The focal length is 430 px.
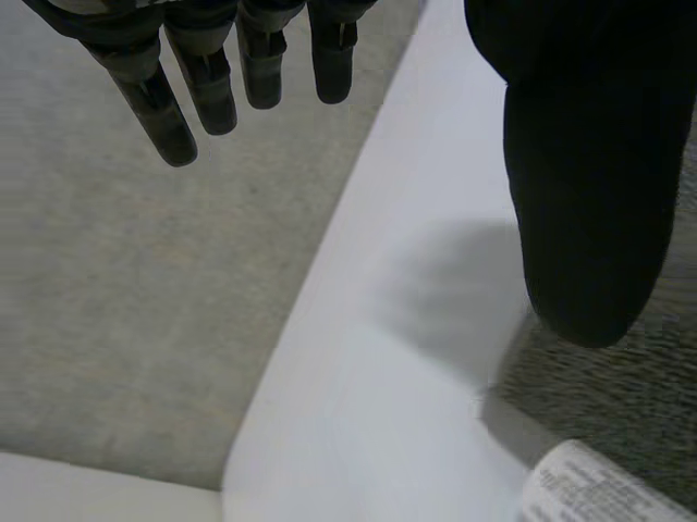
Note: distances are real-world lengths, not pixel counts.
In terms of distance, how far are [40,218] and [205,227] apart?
0.527 feet

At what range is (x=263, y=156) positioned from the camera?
0.505 m

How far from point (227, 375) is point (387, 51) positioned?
45.6cm

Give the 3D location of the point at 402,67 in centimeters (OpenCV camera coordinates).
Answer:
(6.7, -24.9, 53.7)

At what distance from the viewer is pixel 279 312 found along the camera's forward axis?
53.4 cm

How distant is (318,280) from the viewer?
0.499 m

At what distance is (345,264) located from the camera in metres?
0.457

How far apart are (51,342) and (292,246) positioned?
279 millimetres

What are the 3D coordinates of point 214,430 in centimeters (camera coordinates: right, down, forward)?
(-16.6, 20.4, 52.3)

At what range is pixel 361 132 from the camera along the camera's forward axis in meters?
0.544

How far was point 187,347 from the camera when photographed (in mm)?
501

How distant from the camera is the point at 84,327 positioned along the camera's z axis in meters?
0.459

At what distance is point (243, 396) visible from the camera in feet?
1.737

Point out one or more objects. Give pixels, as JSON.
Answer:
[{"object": "white label", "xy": [583, 493]}]

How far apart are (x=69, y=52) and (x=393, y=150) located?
1.126 ft

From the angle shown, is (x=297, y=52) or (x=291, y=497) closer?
(x=291, y=497)

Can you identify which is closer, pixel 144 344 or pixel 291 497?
pixel 291 497
